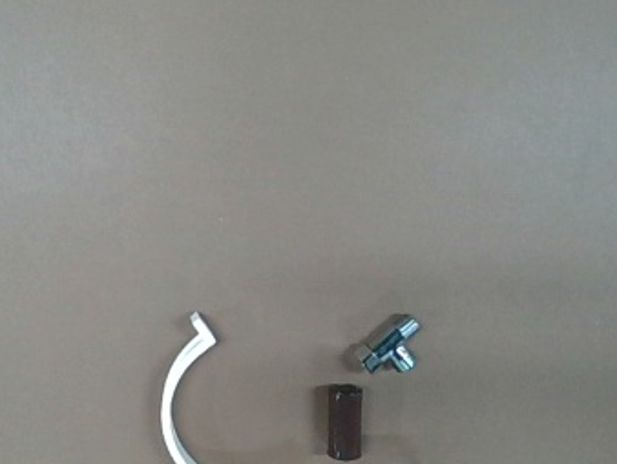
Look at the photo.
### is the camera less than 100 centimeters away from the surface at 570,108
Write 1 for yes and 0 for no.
1

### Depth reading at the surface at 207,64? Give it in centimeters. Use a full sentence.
The distance between the lens and the surface at 207,64 is 58.8 centimeters.

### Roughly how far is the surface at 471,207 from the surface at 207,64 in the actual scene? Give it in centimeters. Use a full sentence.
The surface at 471,207 and the surface at 207,64 sit about 25.4 centimeters from each other.

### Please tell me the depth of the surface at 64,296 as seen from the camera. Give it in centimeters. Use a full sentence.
The distance from the camera to the surface at 64,296 is 58.1 centimeters.

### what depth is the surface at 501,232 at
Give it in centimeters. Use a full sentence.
Along the camera's viewing axis, the surface at 501,232 is 63.9 centimeters out.

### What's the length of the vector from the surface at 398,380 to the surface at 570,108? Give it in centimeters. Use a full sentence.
From the surface at 398,380 to the surface at 570,108 it is 27.1 centimeters.

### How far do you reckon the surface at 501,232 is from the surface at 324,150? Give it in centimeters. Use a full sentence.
The 3D distance between the surface at 501,232 and the surface at 324,150 comes to 16.9 centimeters.

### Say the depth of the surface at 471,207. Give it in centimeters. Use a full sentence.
The surface at 471,207 lies at roughly 63.4 centimeters from the camera.

